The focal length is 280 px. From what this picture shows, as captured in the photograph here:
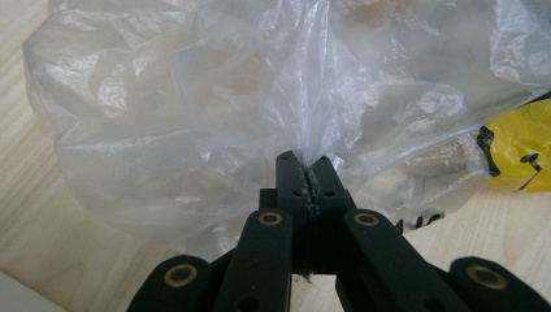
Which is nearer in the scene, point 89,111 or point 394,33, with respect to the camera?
point 89,111

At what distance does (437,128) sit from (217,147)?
0.086m

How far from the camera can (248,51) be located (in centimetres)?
11.6

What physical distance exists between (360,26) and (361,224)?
0.099 meters

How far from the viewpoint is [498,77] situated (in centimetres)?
12.0

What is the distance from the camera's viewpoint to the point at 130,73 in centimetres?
11.0

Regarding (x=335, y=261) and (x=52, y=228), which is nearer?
(x=335, y=261)

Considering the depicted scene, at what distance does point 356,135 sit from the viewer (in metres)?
0.108

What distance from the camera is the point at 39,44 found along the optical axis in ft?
0.347

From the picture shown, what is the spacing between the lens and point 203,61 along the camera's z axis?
116mm

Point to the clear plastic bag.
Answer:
(215,117)

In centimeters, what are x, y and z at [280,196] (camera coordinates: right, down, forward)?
(0.2, 1.2, 7.9)

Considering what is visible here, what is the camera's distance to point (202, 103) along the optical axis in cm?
11.2

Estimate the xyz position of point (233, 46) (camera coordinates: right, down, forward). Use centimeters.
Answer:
(-1.7, -4.5, 11.6)

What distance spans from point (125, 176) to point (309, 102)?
73 millimetres

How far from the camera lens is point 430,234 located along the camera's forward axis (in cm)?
12.3
